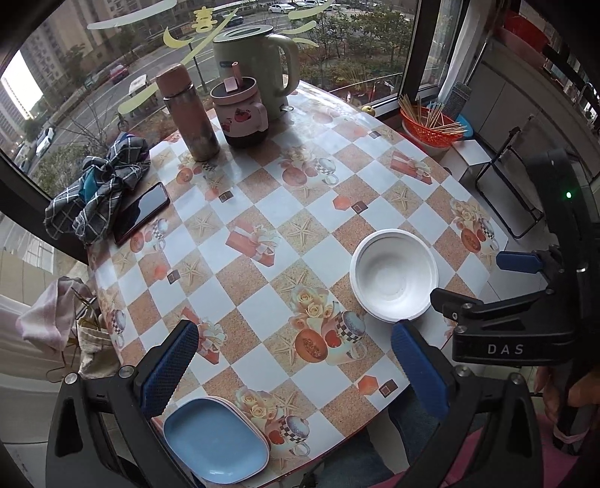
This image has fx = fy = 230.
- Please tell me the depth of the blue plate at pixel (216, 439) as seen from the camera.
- about 249 millimeters
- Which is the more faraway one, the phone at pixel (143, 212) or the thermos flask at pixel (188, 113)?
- the phone
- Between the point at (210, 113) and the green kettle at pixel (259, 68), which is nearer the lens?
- the green kettle at pixel (259, 68)
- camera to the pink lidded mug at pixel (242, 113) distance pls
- about 359 millimeters
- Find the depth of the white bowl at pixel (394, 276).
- about 332 millimeters
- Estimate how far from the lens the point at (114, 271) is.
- about 368 millimeters
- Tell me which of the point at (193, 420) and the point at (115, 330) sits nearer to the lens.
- the point at (193, 420)
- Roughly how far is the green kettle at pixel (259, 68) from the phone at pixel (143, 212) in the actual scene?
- about 394 millimeters
